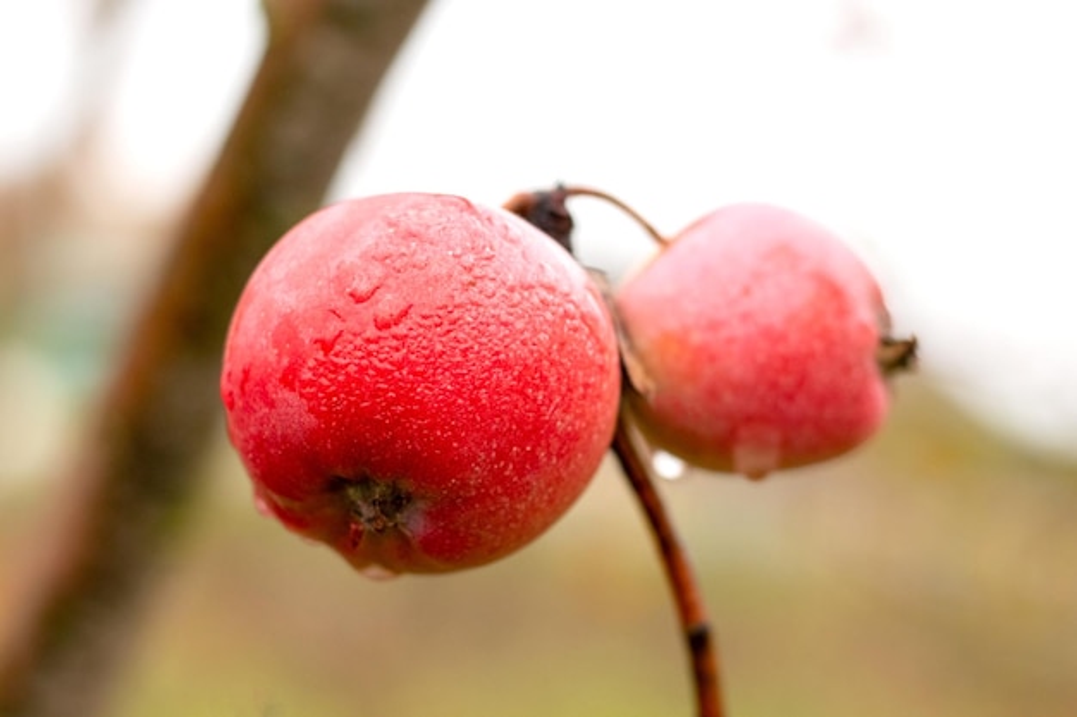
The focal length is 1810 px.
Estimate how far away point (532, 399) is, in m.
0.184
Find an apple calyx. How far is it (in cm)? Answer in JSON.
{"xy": [375, 504], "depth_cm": 18.8}
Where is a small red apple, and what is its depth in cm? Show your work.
Position in the image: (420, 380)
Edges: (224, 363), (616, 401)
Apparent span = √((616 - 224)² + (401 - 363)²) = 394 px
Actual span ≈ 4.0 cm
Depth = focal length · actual span / apparent span = 1810 · 4.0 / 394 = 18.4 cm
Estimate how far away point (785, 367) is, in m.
0.217
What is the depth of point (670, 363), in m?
0.219
